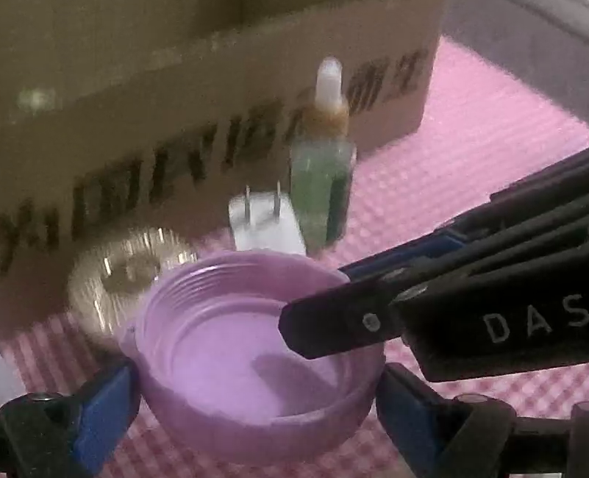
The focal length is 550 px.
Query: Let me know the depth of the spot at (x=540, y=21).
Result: approximately 641mm
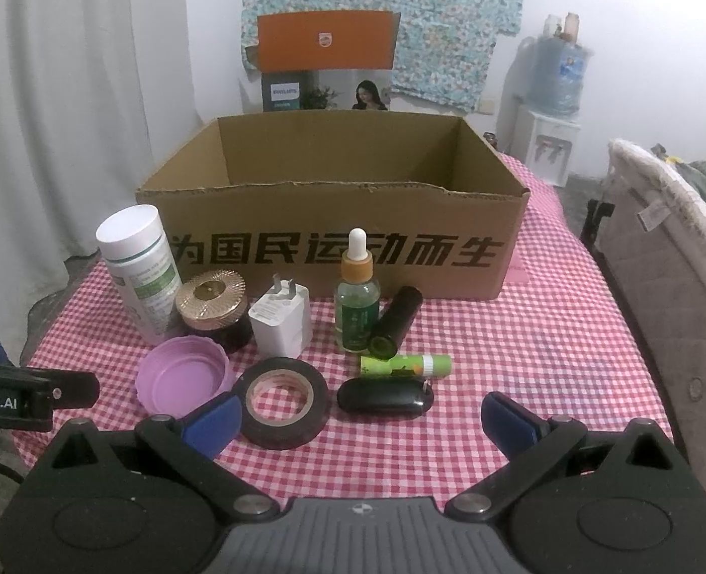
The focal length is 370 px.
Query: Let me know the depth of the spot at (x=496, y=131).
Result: approximately 1703mm
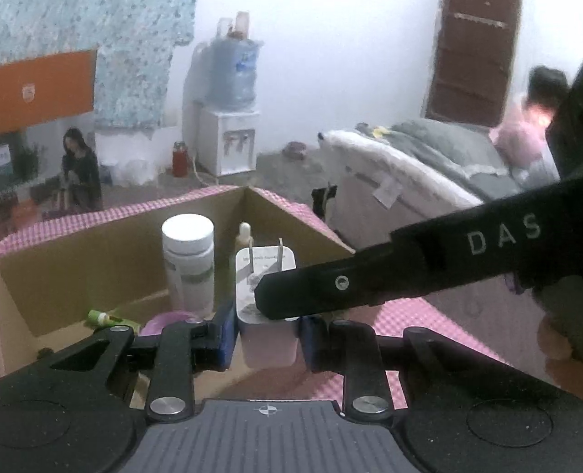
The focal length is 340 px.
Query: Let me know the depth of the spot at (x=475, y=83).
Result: approximately 2366mm
